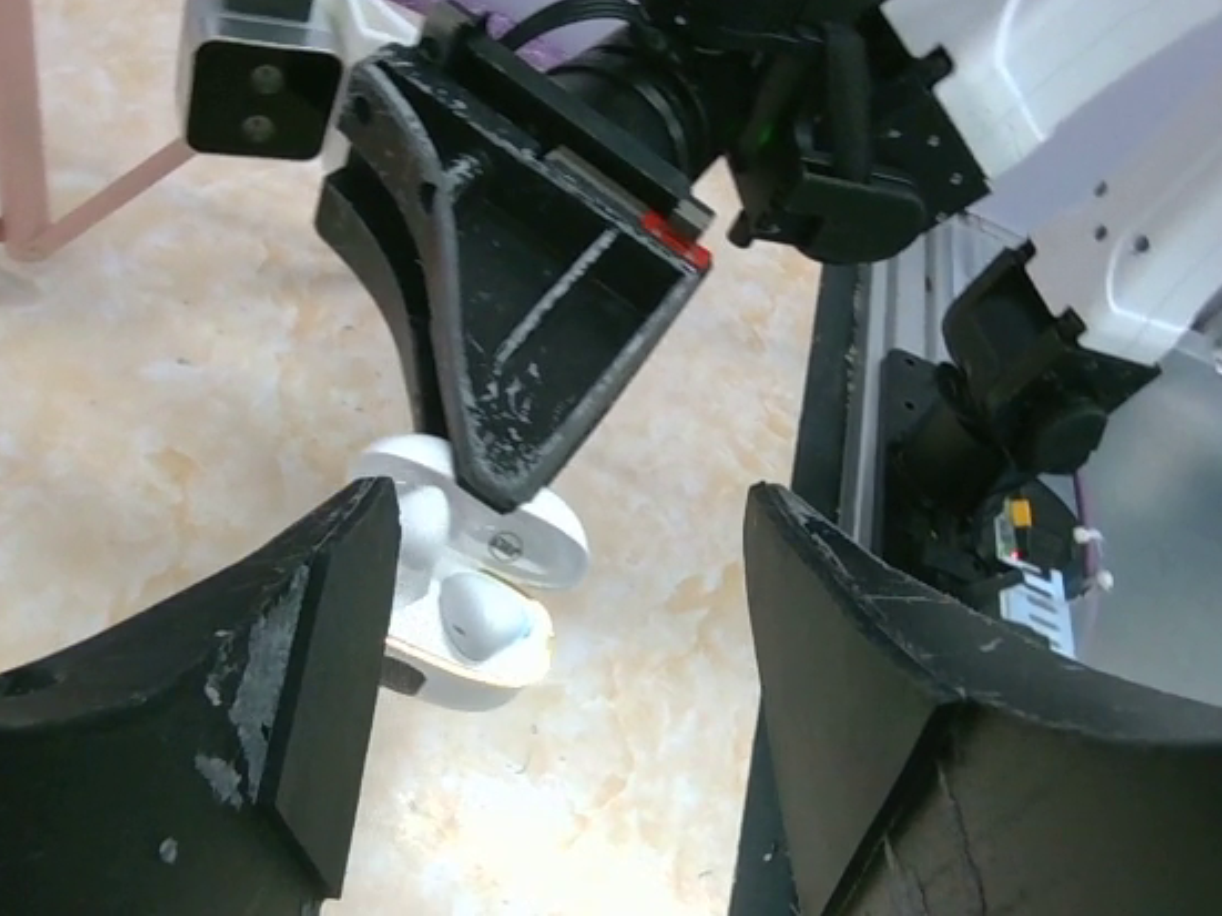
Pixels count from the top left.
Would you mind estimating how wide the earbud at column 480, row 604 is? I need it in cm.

1.5

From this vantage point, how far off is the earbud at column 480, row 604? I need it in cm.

18.7

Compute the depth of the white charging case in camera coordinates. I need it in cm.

19.5

